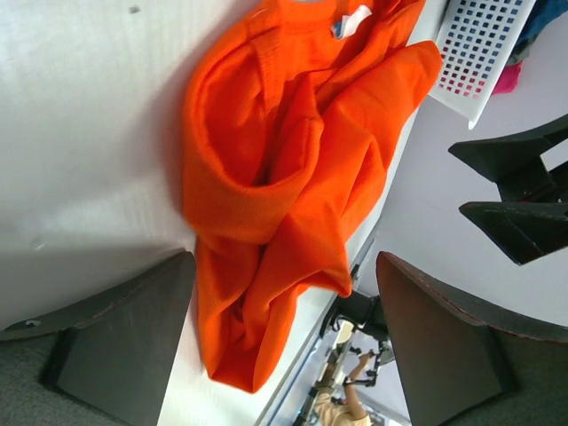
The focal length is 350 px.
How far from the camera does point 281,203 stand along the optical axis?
12.0 centimetres

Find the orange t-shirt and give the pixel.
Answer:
(284,177)

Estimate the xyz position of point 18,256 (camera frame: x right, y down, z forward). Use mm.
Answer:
(-60, 7, 80)

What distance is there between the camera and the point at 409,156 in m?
0.837

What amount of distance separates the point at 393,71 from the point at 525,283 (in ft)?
2.885

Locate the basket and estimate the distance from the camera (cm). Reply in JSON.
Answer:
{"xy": [479, 53], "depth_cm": 51.1}

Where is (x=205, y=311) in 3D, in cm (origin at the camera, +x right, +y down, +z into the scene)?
(-3.5, 4.3, 17.0)

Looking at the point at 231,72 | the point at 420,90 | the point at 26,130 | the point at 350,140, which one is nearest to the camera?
the point at 26,130

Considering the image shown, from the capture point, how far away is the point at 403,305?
113 millimetres

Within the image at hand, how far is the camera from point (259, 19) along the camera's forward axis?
11.3cm

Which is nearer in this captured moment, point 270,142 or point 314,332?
point 270,142

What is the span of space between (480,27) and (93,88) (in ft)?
1.951

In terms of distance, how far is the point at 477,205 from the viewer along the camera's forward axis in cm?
30.3

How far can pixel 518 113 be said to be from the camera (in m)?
0.688

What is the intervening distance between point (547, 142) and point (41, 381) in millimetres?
435

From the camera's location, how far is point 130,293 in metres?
0.097

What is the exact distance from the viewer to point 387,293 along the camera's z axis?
0.431ft

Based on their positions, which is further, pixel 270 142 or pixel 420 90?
pixel 420 90

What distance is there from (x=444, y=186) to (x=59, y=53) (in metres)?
0.893
